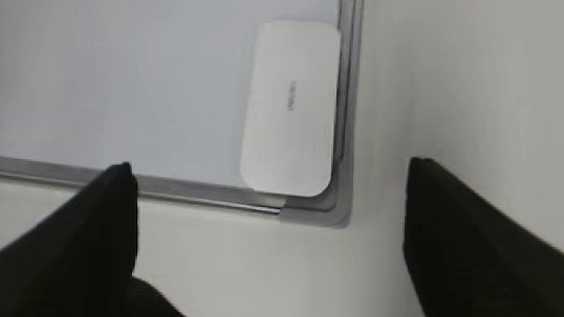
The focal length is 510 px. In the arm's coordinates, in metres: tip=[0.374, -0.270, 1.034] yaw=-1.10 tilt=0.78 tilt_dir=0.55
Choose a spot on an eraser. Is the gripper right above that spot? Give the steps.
Eraser: pixel (290, 107)
Going straight down, the gripper lands at: (289, 249)
Offset right in the picture ≈ 0.004 m
Offset up in the picture ≈ 0.096 m
Picture right, in the arm's axes = (cos(yaw), sin(yaw)) = (cos(-1.10), sin(-1.10)) = (0.454, -0.891)
Picture up, in the arm's axes = (-sin(yaw), cos(yaw)) = (0.891, 0.454)
Move = offset right × picture right + offset up × picture up = 0.004 × (0.454, -0.891) + 0.096 × (0.891, 0.454) = (0.087, 0.040) m
Goal = tip + move = (0.374, -0.270) + (0.087, 0.040) = (0.461, -0.230) m
Length of the move = √(0.087² + 0.040²) = 0.096 m
Lined up (within 0.02 m)? 0.096 ≥ 0.02, so no
